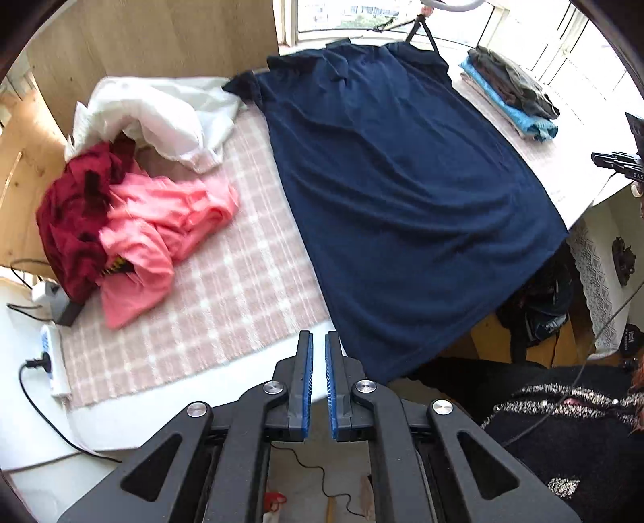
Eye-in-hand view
- Now find how far the surface at (x=258, y=130) is from the surface at (x=168, y=217).
(A) 17 centimeters
(B) 24 centimeters
(C) 12 centimeters
- B
- Which is farther away in this picture, the surface at (x=168, y=217) or the surface at (x=268, y=399)?
(A) the surface at (x=168, y=217)
(B) the surface at (x=268, y=399)
- A
- Need the closer of the surface at (x=378, y=356) and the surface at (x=399, y=97) to the camera.
(A) the surface at (x=399, y=97)
(B) the surface at (x=378, y=356)
- B
- I'd like to know the distance between the surface at (x=501, y=108) and the surface at (x=399, y=97).
(A) 170 centimeters
(B) 16 centimeters
(C) 78 centimeters
(D) 35 centimeters
- D
